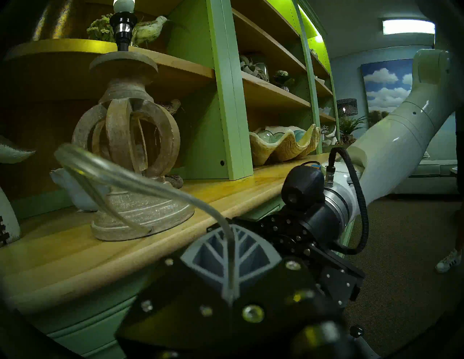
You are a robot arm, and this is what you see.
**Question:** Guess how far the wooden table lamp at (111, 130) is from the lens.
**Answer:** Looks like 16.8 centimetres.

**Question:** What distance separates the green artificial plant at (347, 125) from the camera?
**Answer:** 253.3 centimetres.

